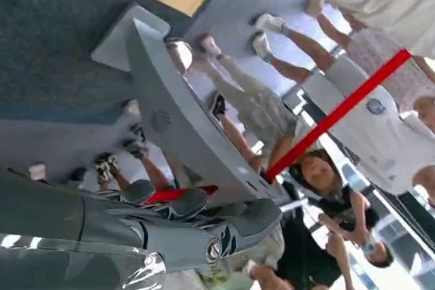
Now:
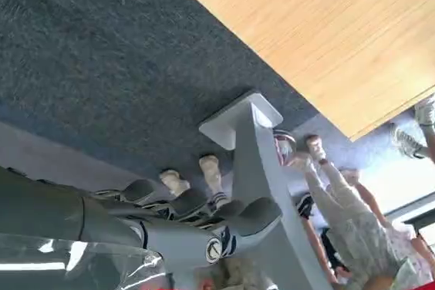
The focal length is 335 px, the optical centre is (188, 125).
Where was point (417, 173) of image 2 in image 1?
hidden
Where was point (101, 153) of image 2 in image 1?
[1, 112]
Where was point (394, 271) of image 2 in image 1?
[293, 129]
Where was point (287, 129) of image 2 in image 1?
[178, 34]
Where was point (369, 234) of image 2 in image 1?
[269, 106]
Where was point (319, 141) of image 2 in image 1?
[211, 39]
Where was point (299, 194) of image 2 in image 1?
[210, 95]
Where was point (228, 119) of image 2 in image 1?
[118, 41]
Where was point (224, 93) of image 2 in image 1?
[104, 15]
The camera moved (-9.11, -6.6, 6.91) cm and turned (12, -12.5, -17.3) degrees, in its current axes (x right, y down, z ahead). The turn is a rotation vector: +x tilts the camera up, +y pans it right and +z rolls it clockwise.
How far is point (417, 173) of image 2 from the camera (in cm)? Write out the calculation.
Same point in image 1: hidden, so can't triangulate
Estimated depth ≈ 244.2 cm
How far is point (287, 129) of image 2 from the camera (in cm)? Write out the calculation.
Same point in image 1: (178, 34)
Lens distortion: small
Corrected for the turn = (178, 34) rotated by (-12, 12.5, 17.3) degrees = (267, 116)
Disparity in x = 267 - 287 = -20 px
Pixels from centre = 267 - 188 = 79 px
Depth = (focal length · move right - pixels from centre · move ahead) / disparity = (335 · (-9.11) - 79 · 6.91) / (-20) = (-3051.85 - 545.89) / (-20) = -3597.74 / (-20) = 179.9 cm
